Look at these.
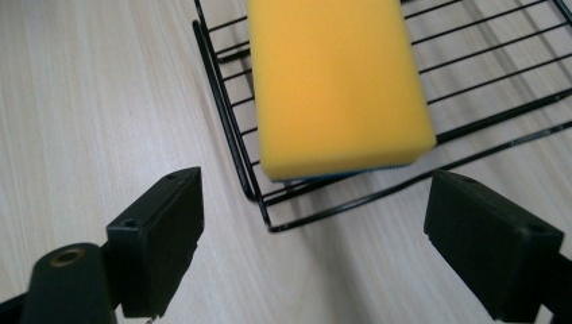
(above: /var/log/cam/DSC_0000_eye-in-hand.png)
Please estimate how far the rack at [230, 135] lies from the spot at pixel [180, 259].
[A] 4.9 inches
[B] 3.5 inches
A
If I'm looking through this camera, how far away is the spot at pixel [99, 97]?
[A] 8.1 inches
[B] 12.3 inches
A
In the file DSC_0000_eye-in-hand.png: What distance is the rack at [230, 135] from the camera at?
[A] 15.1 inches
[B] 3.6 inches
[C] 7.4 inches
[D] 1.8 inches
C
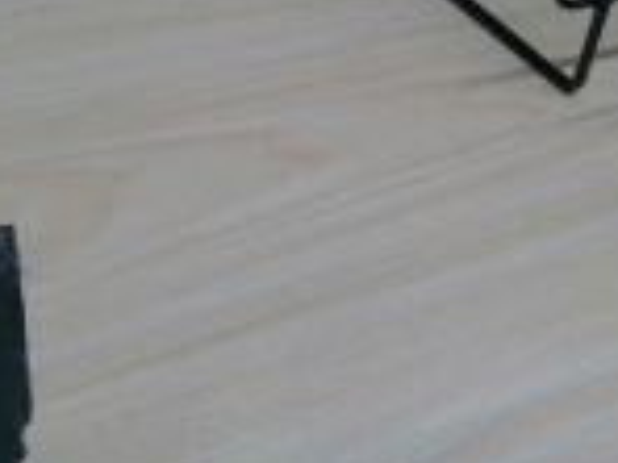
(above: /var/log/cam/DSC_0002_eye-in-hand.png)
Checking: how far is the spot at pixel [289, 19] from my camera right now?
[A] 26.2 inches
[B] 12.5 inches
B
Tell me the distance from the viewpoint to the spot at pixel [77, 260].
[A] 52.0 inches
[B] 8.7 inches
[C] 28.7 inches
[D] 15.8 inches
B
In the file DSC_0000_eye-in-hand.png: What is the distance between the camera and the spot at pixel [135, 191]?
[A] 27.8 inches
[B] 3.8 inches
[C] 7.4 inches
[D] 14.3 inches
C
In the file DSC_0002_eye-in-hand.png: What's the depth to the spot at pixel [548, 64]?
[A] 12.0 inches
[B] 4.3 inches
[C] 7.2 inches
A
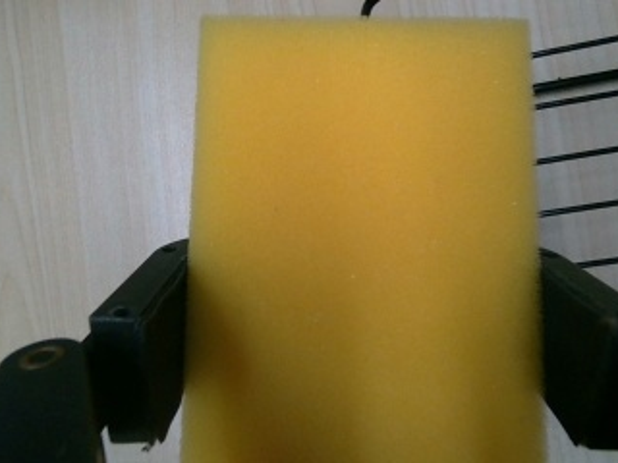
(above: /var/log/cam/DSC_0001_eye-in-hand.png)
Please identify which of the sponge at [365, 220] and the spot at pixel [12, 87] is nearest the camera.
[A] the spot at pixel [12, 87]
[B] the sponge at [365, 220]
B
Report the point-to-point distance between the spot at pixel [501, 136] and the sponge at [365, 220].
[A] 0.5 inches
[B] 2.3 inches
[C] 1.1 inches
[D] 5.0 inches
C
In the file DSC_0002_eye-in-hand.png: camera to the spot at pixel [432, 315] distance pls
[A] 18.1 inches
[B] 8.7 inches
B
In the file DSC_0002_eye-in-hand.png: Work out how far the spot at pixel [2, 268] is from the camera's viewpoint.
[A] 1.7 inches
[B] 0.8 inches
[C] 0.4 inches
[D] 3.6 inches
D
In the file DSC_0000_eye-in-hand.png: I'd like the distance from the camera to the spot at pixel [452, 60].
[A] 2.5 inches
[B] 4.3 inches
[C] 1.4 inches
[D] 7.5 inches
D
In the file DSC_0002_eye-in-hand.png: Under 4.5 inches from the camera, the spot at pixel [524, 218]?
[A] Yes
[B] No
B
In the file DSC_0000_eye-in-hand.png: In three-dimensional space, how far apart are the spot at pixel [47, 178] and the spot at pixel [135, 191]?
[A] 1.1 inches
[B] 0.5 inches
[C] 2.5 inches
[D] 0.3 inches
C
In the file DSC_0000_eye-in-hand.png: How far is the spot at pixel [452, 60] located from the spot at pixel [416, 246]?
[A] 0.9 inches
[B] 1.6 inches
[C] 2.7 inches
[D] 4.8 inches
D
